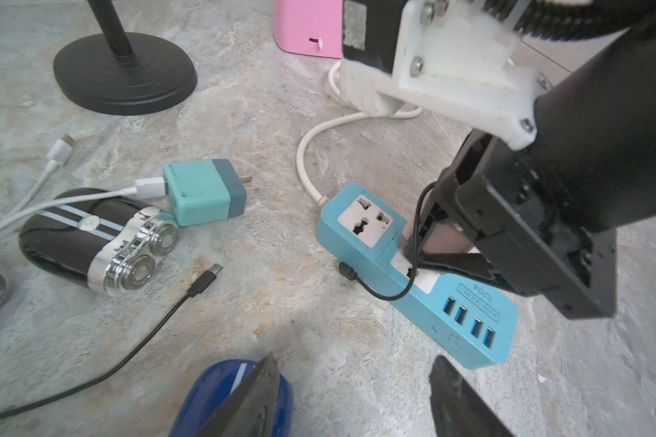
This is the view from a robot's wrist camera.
In the direction the fingers point, how far is the teal power strip @ (461, 310) ahead of the jaws?
A) 77 mm
B) 46 mm
A) 77 mm
In the direction the fingers point, how far is the teal adapter @ (205, 190) ahead of the jaws?
A) 78 mm
B) 111 mm
C) 158 mm
D) 55 mm
B) 111 mm
How far must I translate sideways so my jaws align with the teal power strip @ (461, 310)?
A) left: 78 mm
B) right: 78 mm
B) right: 78 mm
